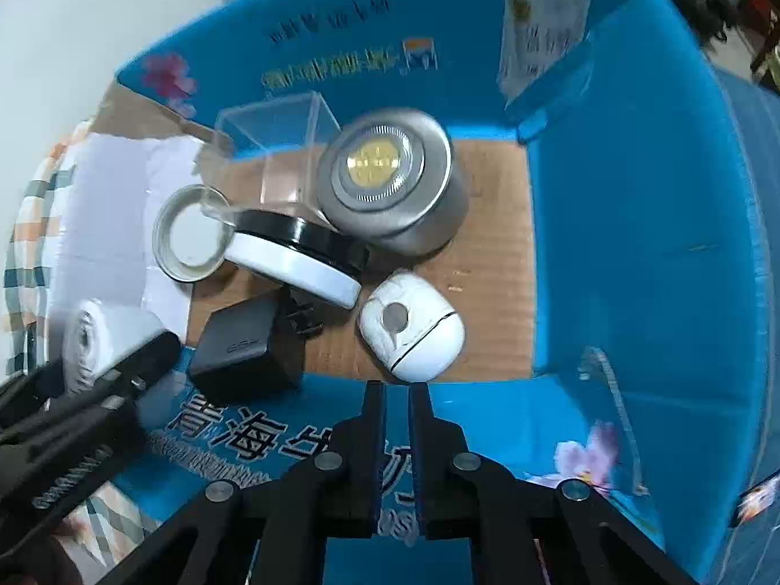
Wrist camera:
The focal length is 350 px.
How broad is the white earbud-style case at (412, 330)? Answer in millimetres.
I'd say 51 millimetres.

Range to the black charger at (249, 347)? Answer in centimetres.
15.2 centimetres from the camera.

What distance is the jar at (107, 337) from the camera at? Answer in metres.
The jar at (107, 337) sits about 0.108 metres away.

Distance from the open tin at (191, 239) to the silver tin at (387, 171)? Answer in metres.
I get 0.135 metres.

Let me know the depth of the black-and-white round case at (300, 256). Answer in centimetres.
I'd estimate 13.9 centimetres.

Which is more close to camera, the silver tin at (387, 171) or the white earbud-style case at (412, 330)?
The silver tin is the nearer one.

